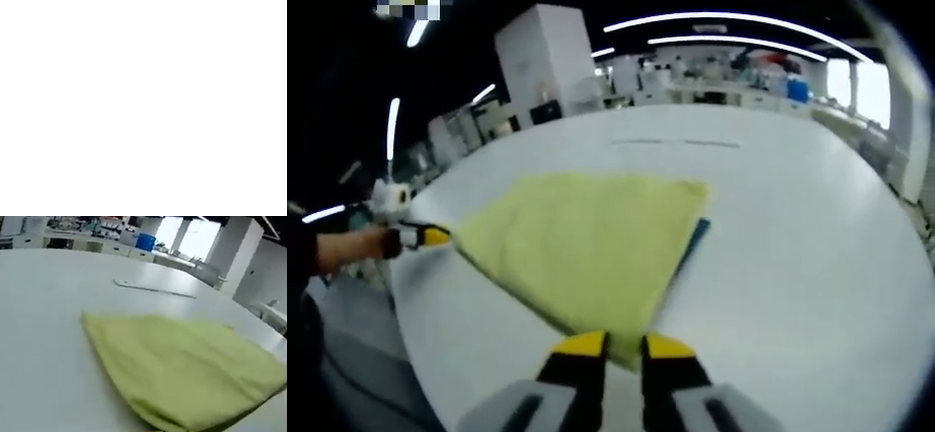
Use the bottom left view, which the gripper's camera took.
The additional distance from the camera to point (247, 253), beyond the yellow garment at (184, 375), is 3.63m.
The distance between the lens and point (204, 246) is 5.34m.
The camera is separated from point (89, 408) by 0.13m.
Between point (26, 367) and point (246, 304), the lens is nearest to point (26, 367).
Measured from the camera, point (286, 229) is 2.95m away.
The picture puts point (248, 299) at a depth of 4.61m.
